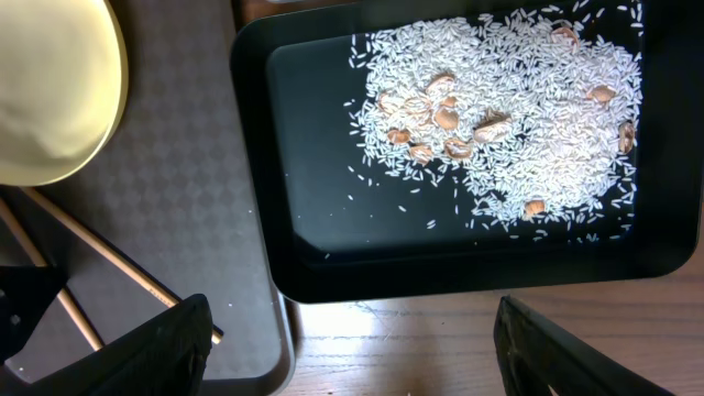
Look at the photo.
Which direction and how far sideways to align the fingertips with the yellow plate @ (62, 43)?
A. left: 8.3 in B. right: 8.3 in
Answer: A.
Find how much the yellow plate @ (62, 43) is above or below the end effector axis, per the wrist camera.
A. up: 2.6 in B. down: 2.6 in
Answer: A.
Is the black tray @ (294, 77) less than 13 in away from the gripper tips or not?
A. Yes B. No
Answer: A.
Estimate how much forward motion is left before the fingertips draw level with the yellow plate @ (62, 43).
A. 17.9 in B. 8.2 in
Answer: B.
